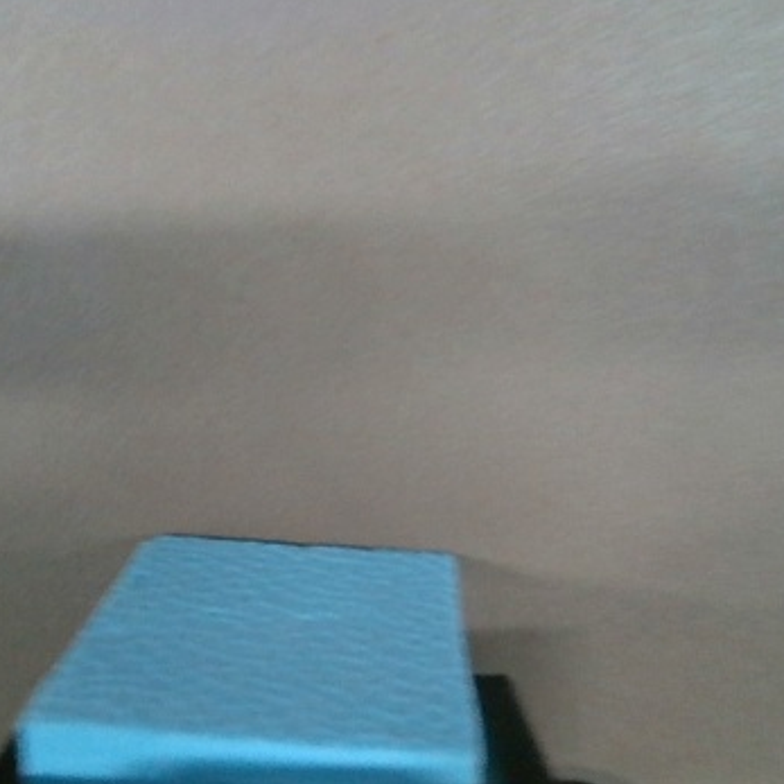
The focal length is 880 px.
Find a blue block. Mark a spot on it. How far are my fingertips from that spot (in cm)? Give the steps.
Where the fingertips would meet: at (282, 712), depth ≈ 16.4 cm
Blue block: at (251, 753), depth ≈ 11.3 cm
Ahead = object depth − fingertip depth = 11.3 − 16.4 = -5.1 cm
Right of the fingertips ≈ -0.1 cm
Down from the fingertips ≈ -1.3 cm
Straight-line distance = √(ahead² + right² + down²) = √((-5.1)² + (-0.1)² + (-1.3)²) = 5.3 cm
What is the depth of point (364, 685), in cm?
12.6
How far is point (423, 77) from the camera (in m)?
0.15
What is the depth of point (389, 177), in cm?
15.3
